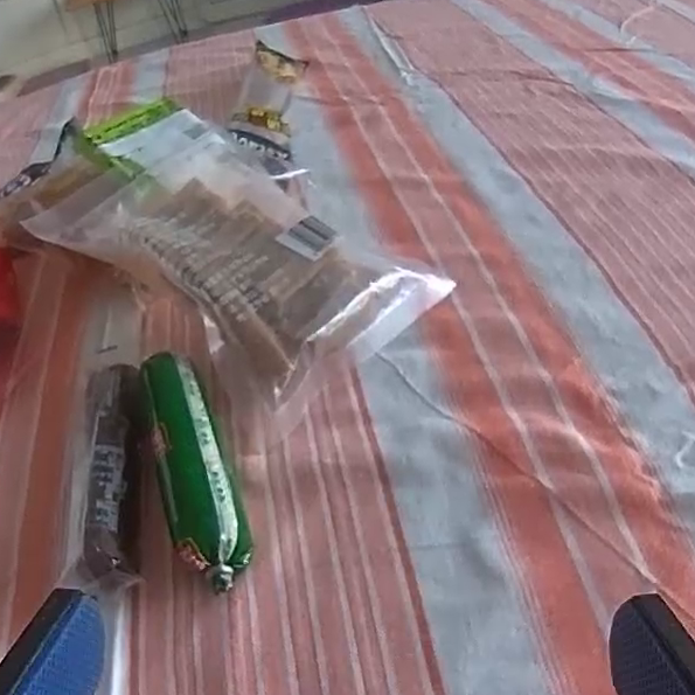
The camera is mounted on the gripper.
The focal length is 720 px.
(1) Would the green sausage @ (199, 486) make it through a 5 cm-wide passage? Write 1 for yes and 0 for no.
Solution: 1
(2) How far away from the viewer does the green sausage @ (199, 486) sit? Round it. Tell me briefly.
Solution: The green sausage @ (199, 486) is at a depth of 0.21 m.
